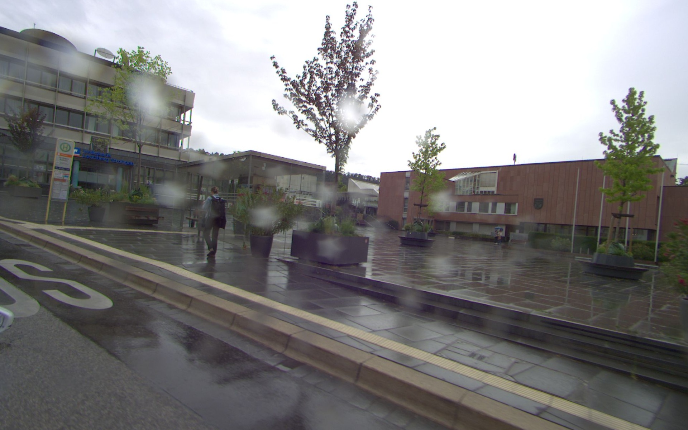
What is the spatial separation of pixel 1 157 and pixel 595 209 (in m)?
56.7

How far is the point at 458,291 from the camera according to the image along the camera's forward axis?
22.9 feet

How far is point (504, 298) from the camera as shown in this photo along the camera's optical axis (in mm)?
6874

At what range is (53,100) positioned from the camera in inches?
1443

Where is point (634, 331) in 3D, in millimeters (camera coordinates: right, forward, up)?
(4171, 5101, -1490)

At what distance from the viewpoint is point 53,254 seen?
8083mm

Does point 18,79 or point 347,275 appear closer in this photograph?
point 347,275

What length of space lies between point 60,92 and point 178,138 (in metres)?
12.3

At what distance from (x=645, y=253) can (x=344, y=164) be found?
31.9 meters

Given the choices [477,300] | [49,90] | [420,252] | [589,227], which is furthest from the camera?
[589,227]

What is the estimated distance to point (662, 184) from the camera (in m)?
34.5

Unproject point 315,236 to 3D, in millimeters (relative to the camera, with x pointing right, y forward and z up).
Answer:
(-756, 8946, -284)

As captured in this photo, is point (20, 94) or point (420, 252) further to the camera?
point (20, 94)

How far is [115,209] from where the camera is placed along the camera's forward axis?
15.3m

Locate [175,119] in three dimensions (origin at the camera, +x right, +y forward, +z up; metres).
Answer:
(-21.38, 44.46, 12.69)

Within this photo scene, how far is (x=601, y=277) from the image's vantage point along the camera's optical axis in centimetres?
1387

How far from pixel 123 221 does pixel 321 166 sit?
29.2 ft

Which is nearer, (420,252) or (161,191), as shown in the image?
(420,252)

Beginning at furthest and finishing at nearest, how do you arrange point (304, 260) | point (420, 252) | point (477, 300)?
point (420, 252) → point (304, 260) → point (477, 300)

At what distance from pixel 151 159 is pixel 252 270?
1666 inches

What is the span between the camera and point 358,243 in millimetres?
9283

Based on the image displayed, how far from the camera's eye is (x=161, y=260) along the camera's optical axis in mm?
7607

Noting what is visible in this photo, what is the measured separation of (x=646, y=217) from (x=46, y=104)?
60271mm
